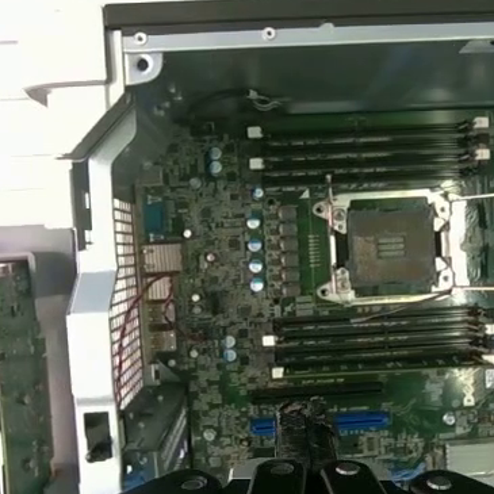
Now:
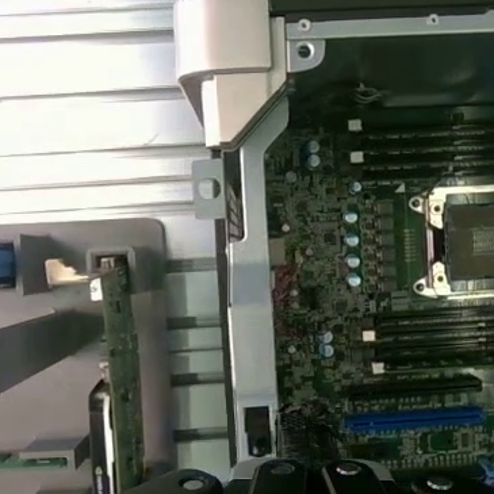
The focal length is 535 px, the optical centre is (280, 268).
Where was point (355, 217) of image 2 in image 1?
[257, 222]
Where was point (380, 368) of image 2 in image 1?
[280, 373]
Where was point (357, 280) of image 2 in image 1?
[260, 285]
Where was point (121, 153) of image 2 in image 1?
[31, 159]
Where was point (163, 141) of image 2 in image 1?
hidden
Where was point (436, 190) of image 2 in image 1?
[340, 196]
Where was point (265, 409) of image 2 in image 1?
[105, 414]
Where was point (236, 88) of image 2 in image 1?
[76, 100]
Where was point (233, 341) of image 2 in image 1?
[72, 348]
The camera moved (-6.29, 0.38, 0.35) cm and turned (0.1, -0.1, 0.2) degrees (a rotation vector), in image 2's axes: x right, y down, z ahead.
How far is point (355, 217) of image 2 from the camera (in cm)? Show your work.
Match in image 1: (257, 222)
Lens distortion: small
Corrected for the turn = (257, 222) rotated by (-0.1, 0.1, -0.2) degrees = (258, 223)
Shift in x = 258 - 355 = -97 px
Pixels from centre = 258 - 280 = -22 px
Depth = (focal length × move right - pixels from centre × move ahead) / shift = (535 × (-6.29) - (-22) × 0.35) / (-97) = (-3365.15 - (-7.7)) / (-97) = -3357.45 / (-97) = 34.6 cm
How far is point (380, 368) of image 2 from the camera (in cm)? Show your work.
Match in image 1: (280, 373)
Lens distortion: small
Corrected for the turn = (280, 373) rotated by (-0.1, 0.1, -0.2) degrees = (281, 374)
Shift in x = 281 - 380 = -99 px
Pixels from centre = 281 - 280 = 1 px
Depth = (focal length × move right - pixels from centre × move ahead) / shift = (535 × (-6.29) - 1 × 0.35) / (-99) = (-3365.15 - 0.35) / (-99) = -3365.5 / (-99) = 34.0 cm
